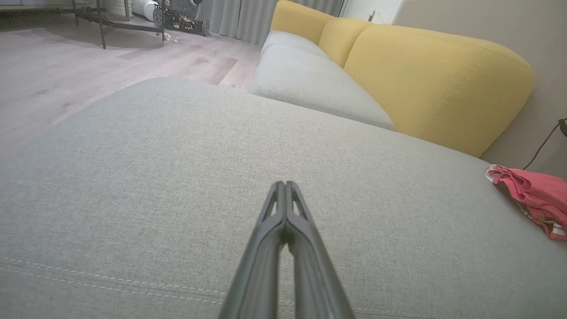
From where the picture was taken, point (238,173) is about 0.278 m away.
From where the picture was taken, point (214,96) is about 0.452 m away.
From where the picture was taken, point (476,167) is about 0.541 m away.
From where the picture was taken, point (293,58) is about 1.117 m away.
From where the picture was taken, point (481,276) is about 0.269 m away.
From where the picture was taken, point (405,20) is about 1.554 m away.
